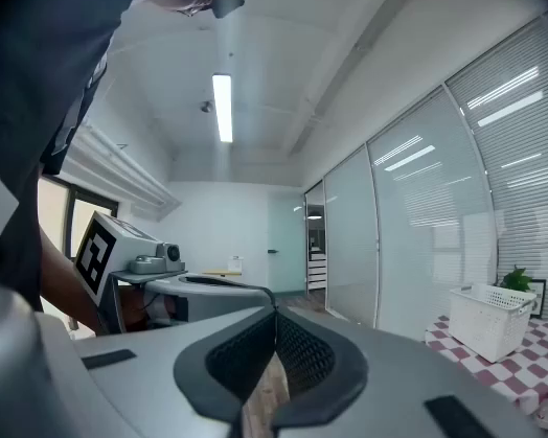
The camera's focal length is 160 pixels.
What's the straight distance from the point at (182, 139) over to the point at (232, 247) (feet)? No need to be exact.
9 feet

The point at (244, 189) closer than 20 feet to the lens? (Y/N)
Y

Next, the distance between the point at (279, 253) and the point at (245, 178). Answer in feet. No need to be exact.
6 feet

So how far away from us is the point at (179, 188) in this picture (feet)? No need to be exact.
11 feet

Depth estimate for the point at (345, 224), please. Answer in feet. No need to be exact.
7 feet

